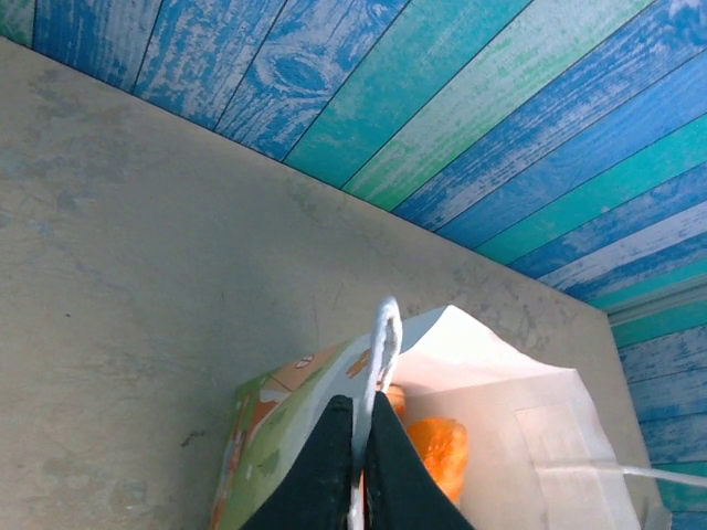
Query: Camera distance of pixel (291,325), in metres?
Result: 0.464 metres.
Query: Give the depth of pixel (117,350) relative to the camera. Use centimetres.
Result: 35.6 centimetres.
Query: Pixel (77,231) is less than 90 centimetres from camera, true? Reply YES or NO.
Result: YES.
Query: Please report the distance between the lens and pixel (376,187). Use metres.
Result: 0.627 metres.
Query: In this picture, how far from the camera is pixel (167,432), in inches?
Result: 13.9 inches.
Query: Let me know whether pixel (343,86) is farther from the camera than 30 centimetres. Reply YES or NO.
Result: YES.
